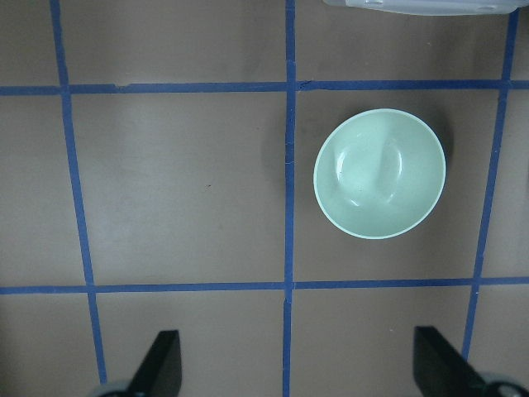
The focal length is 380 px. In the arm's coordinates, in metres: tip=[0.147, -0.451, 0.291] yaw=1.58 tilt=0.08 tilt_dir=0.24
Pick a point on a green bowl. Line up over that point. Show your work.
Green bowl: pixel (381, 165)
Going straight down, the gripper lands at: (271, 199)
Gap right in the image ~ 0.125 m
Gap up in the image ~ 0.038 m
Image right, in the arm's axes = (cos(yaw), sin(yaw)) = (cos(1.58), sin(1.58)) = (-0.009, 1.000)
Image up, in the arm's axes = (-sin(yaw), cos(yaw)) = (-1.000, -0.009)
Move = gap right * image right + gap up * image up = 0.125 * (-0.009, 1.000) + 0.038 * (-1.000, -0.009) = (-0.039, 0.125) m
New position = tip + move = (0.147, -0.451) + (-0.039, 0.125) = (0.108, -0.326) m
Length of the move = sqrt((-0.039)**2 + 0.125**2) = 0.131 m
Lined up before the move (within 0.02 m)? 0.131 >= 0.02, so no
